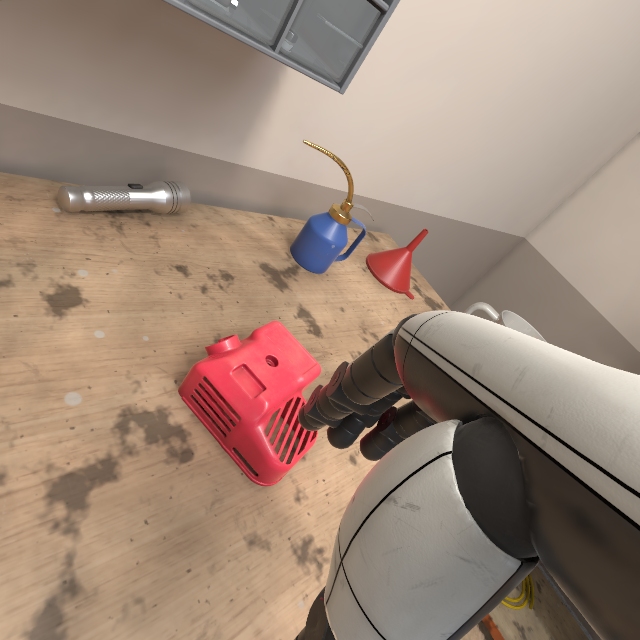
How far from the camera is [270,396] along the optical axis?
0.39 meters

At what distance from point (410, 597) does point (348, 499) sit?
37.6 centimetres

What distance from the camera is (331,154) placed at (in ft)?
1.96

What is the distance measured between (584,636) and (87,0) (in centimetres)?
235.0

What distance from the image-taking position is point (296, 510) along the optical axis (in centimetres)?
40.5

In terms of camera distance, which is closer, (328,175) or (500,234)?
(328,175)

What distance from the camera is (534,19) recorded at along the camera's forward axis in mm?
756

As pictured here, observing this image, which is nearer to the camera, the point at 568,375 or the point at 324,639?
the point at 568,375

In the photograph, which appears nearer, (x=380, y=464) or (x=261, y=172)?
(x=380, y=464)

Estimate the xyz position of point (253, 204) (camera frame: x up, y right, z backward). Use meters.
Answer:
(0.213, -0.123, -0.764)

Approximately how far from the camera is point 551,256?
1658 millimetres

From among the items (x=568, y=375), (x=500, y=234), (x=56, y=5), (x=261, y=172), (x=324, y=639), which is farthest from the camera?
(x=500, y=234)

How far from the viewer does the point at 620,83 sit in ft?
3.63

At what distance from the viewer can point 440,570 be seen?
0.302 feet

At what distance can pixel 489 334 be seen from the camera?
0.402ft

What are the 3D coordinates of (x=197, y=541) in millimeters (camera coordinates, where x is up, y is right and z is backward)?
(-181, -100, -337)

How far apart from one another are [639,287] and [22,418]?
70.80 inches

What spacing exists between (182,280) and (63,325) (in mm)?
159

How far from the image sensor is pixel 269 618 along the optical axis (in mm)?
330

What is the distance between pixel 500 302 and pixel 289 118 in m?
1.44

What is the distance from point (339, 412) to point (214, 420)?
0.20m

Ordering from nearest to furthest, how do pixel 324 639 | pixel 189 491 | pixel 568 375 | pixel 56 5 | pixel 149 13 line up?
pixel 568 375 → pixel 324 639 → pixel 189 491 → pixel 56 5 → pixel 149 13

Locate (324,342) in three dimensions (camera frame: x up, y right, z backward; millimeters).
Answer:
(-33, 7, -608)
